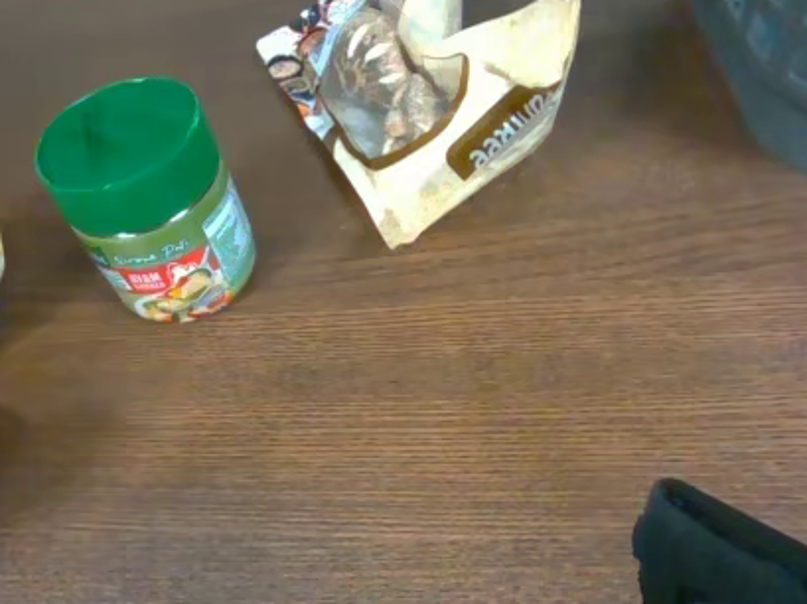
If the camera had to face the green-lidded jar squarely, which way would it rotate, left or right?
left

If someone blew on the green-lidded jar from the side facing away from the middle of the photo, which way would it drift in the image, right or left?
right

